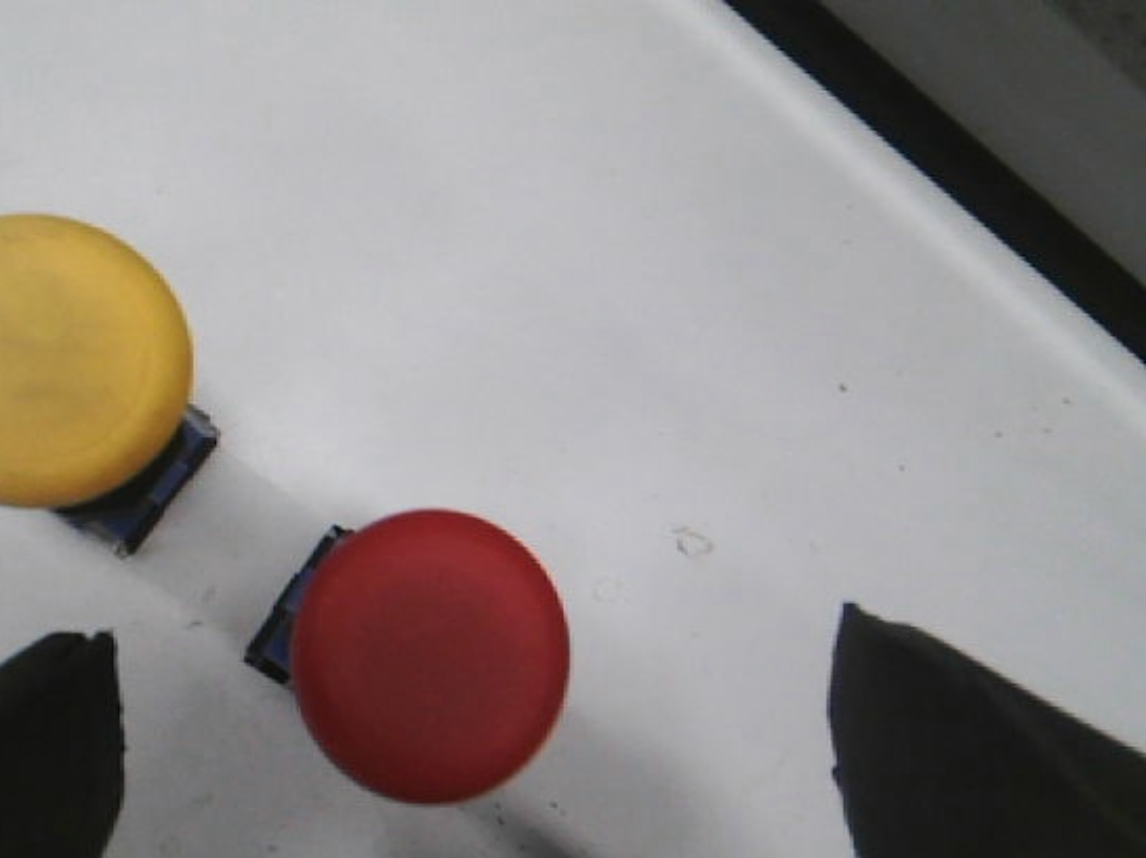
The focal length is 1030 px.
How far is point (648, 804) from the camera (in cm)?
21.7
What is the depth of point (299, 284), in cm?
21.9
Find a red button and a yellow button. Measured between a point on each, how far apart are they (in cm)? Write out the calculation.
Red button: pixel (432, 652), depth ≈ 13.8 cm
Yellow button: pixel (32, 356), depth ≈ 13.1 cm
Offset in the image plane ≈ 6.3 cm
Depth offset = 13.8 − 13.1 = 0.7 cm
Straight-line distance = √(offset in the image plane² + depth offset²) = √(6.3² + 0.7²) = 6.3 cm
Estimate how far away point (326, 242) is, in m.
0.222
